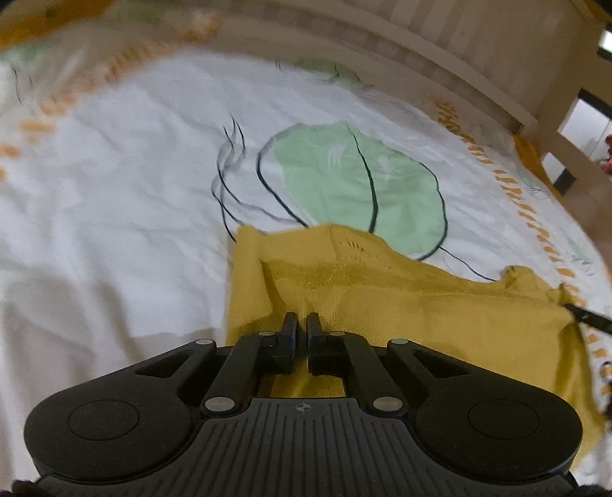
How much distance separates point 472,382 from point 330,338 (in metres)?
0.06

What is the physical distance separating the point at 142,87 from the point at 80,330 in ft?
1.16

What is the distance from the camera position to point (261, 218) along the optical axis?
22.0 centimetres

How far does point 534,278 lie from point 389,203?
21.7cm

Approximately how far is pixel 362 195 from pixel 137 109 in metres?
0.28

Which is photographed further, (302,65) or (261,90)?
(302,65)

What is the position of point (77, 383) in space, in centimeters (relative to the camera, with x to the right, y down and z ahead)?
(-10.7, 6.0, 9.3)

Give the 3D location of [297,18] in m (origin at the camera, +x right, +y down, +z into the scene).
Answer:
(-0.017, -0.799, 0.707)

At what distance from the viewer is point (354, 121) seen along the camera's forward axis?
0.43 metres

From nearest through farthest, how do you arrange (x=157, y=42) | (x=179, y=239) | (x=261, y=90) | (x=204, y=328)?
(x=204, y=328) → (x=179, y=239) → (x=261, y=90) → (x=157, y=42)

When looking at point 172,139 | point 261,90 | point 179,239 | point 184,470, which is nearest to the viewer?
point 184,470

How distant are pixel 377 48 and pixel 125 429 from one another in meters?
1.11

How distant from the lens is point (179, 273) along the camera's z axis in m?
0.16

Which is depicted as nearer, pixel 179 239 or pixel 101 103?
pixel 179 239

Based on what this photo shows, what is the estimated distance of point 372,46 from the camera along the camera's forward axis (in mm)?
775

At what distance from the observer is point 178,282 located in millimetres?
153

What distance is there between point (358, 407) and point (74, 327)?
0.14 meters

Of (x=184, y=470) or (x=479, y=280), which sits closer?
(x=184, y=470)

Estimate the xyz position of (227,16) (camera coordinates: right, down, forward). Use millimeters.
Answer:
(-236, -756, 636)

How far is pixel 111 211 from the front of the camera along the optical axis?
0.17 metres

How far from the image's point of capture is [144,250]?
157mm

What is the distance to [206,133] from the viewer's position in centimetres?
27.2

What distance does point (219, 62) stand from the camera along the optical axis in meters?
0.47
